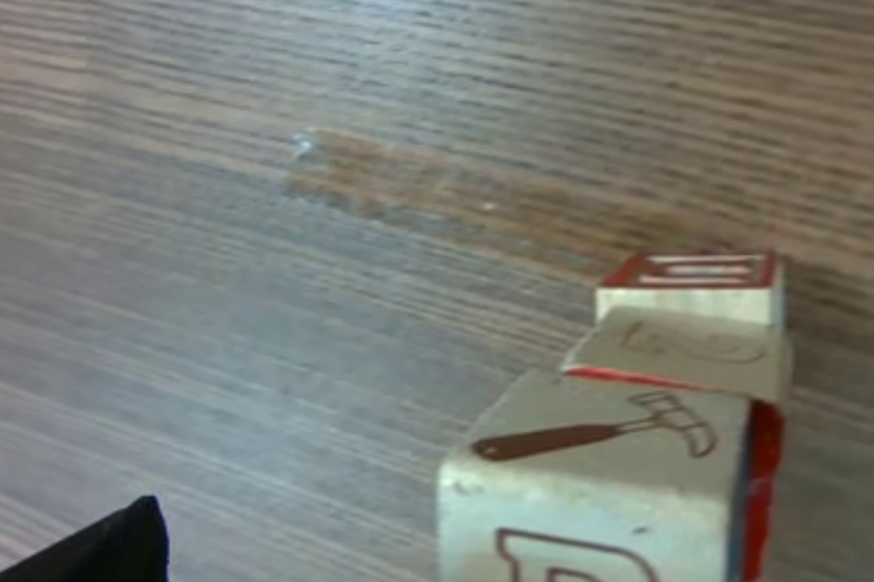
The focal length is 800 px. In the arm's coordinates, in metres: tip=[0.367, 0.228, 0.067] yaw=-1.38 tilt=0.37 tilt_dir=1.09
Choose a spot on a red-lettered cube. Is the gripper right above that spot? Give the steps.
Red-lettered cube: at (693, 271)
Going straight down, the gripper lands at: (548, 550)
Error right in the image ≈ 0.009 m
Error up in the image ≈ 0.022 m
Image right, in the arm's axes = (cos(yaw), sin(yaw)) = (cos(-1.38), sin(-1.38)) = (0.190, -0.982)
Image up, in the arm's axes = (-sin(yaw), cos(yaw)) = (0.982, 0.190)
Move = error right × image right + error up × image up = 0.009 × (0.190, -0.982) + 0.022 × (0.982, 0.190) = (0.023, -0.005) m
Target = tip + move = (0.367, 0.228) + (0.023, -0.005) = (0.390, 0.223) m
Distance to move = √(0.023² + (-0.005)²) = 0.024 m
Lined up (within 0.02 m)? 0.024 ≥ 0.02, so no
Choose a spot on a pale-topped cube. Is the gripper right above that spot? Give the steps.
Pale-topped cube: at (681, 349)
Going straight down, the gripper lands at: (548, 550)
Error right in the image ≈ 0.011 m
Error up in the image ≈ 0.017 m
Image right, in the arm's axes = (cos(yaw), sin(yaw)) = (cos(-1.38), sin(-1.38)) = (0.190, -0.982)
Image up, in the arm's axes = (-sin(yaw), cos(yaw)) = (0.982, 0.190)
Move = error right × image right + error up × image up = 0.011 × (0.190, -0.982) + 0.017 × (0.982, 0.190) = (0.019, -0.008) m
Target = tip + move = (0.367, 0.228) + (0.019, -0.008) = (0.386, 0.220) m
Distance to move = √(0.019² + (-0.008)²) = 0.021 m
Lined up (within 0.02 m)? 0.021 ≥ 0.02, so no
